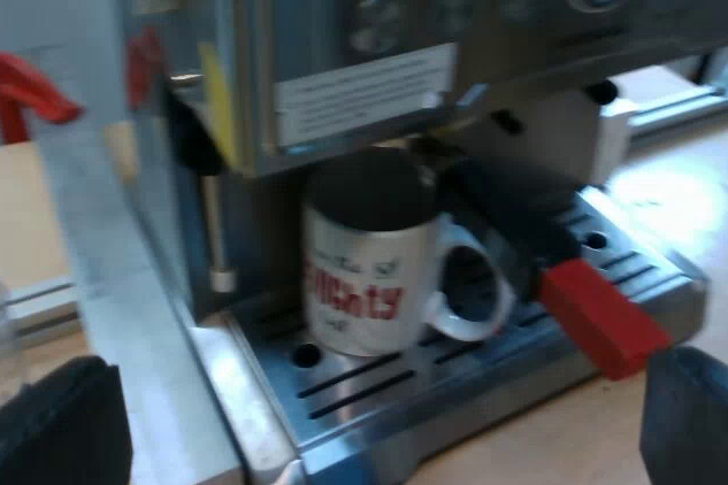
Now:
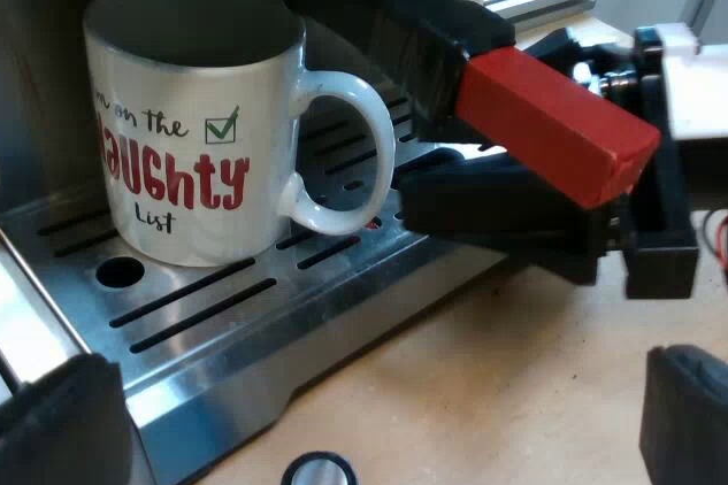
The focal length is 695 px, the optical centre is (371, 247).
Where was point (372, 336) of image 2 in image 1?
[488, 420]
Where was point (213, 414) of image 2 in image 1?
[363, 469]
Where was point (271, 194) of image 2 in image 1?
[418, 309]
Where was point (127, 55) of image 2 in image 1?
[327, 222]
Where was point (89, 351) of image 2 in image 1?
[280, 415]
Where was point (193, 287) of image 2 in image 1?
[357, 371]
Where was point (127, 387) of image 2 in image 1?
[303, 445]
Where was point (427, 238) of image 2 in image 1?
[539, 346]
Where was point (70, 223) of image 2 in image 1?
[275, 314]
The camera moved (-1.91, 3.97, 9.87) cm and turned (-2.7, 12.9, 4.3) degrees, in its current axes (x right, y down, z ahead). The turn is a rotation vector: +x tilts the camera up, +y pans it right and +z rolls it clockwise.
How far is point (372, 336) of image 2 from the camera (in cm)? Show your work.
Match in image 1: (488, 420)
Lens distortion: small
With the camera's turn undone = (488, 420) rotated by (2.7, -12.9, -4.3) degrees = (341, 380)
Parallax in y = 380 - 336 = 44 px
Pixels from centre = 380 - 247 = 133 px
Depth = (focal length * move down - pixels from centre * move ahead) / parallax = (695 * 3.97 - 133 * 9.87) / 44 = (2759.15 - 1312.71) / 44 = 1446.44 / 44 = 32.9 cm
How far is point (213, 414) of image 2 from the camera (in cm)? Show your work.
Match in image 1: (363, 469)
Lens distortion: small
With the camera's turn undone = (363, 469) rotated by (2.7, -12.9, -4.3) degrees = (221, 444)
Parallax in y = 444 - 414 = 30 px
Pixels from centre = 444 - 247 = 197 px
Depth = (focal length * move down - pixels from centre * move ahead) / parallax = (695 * 3.97 - 197 * 9.87) / 30 = (2759.15 - 1944.39) / 30 = 814.76 / 30 = 27.2 cm
